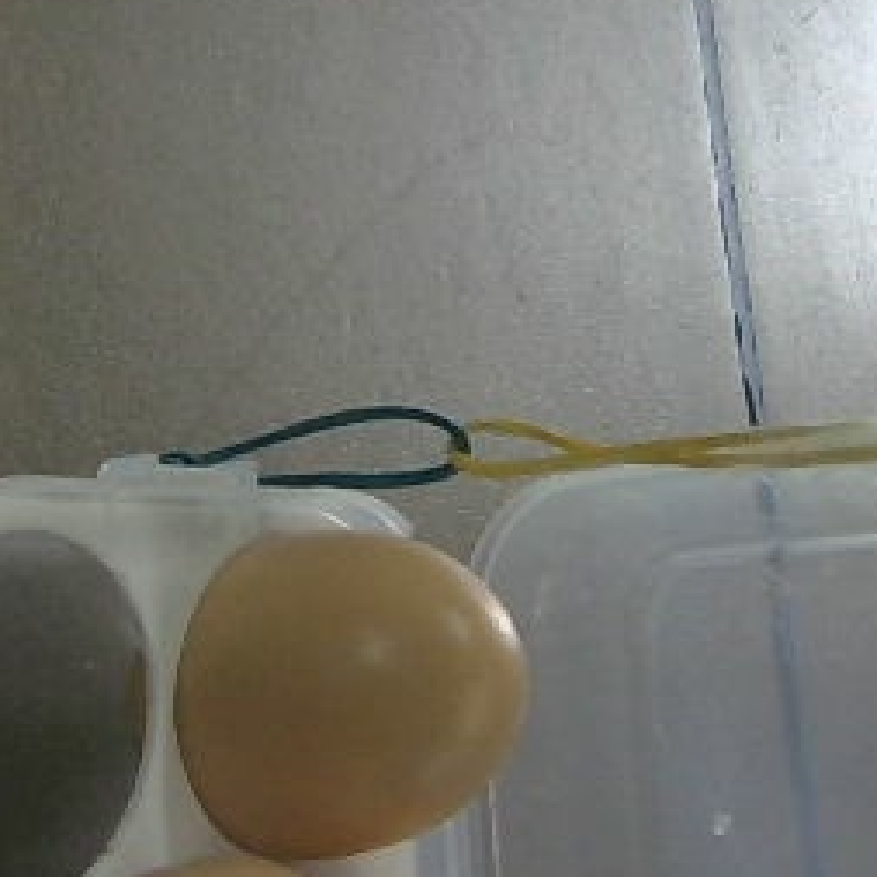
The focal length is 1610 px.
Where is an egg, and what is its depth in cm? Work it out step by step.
Position in the image: (355, 674)
Edge pixels: (178, 695), (525, 695)
Size in the image = 525 - 178 = 347 px
True size ≈ 4.5 cm
Depth = focal length * true size / size in the image = 1610 * 4.5 / 347 = 20.9 cm
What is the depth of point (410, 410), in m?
0.311
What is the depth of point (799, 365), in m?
0.468
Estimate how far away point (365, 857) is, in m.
0.213
